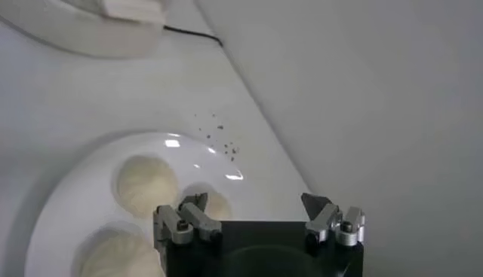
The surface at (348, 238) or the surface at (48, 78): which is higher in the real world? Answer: the surface at (348, 238)
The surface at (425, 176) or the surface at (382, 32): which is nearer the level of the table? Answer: the surface at (425, 176)
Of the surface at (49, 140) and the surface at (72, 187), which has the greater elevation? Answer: the surface at (72, 187)
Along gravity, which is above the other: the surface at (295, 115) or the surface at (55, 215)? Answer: the surface at (295, 115)
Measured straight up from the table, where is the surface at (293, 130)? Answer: 1.7 in
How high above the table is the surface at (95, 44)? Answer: 1.3 in
